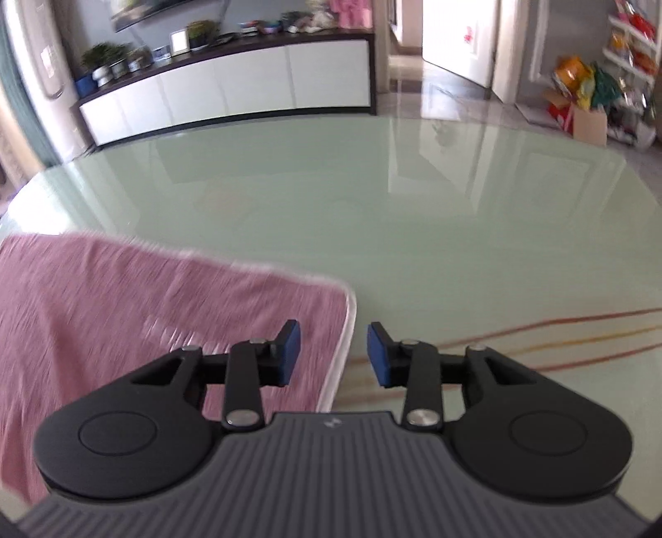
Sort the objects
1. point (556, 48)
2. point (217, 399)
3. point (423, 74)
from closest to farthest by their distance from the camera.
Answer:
point (217, 399)
point (556, 48)
point (423, 74)

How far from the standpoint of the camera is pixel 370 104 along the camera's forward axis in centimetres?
143.7

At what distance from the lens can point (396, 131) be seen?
15.99 inches

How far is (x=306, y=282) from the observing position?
254mm

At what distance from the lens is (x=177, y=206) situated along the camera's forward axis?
339 millimetres

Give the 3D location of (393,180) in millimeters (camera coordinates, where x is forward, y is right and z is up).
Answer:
(333, 70, 85)

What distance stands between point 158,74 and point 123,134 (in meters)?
0.575

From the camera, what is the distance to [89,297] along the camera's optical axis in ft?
0.855

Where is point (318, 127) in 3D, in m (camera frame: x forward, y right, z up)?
(0.429, -0.018, 0.190)

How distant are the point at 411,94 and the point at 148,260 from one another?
1919 mm

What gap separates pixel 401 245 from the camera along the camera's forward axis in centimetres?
27.1

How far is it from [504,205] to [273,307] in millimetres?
260

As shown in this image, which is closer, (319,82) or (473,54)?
(319,82)

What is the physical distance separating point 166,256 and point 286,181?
0.158 metres

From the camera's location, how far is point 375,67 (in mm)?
1276

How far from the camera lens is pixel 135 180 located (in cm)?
39.7

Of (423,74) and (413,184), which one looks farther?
(423,74)

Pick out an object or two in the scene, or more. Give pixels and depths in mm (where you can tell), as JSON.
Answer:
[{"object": "white rack", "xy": [633, 45]}, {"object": "glossy pale-green table", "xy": [413, 215], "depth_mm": 295}, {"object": "long white cabinet", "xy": [231, 92], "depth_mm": 1435}]
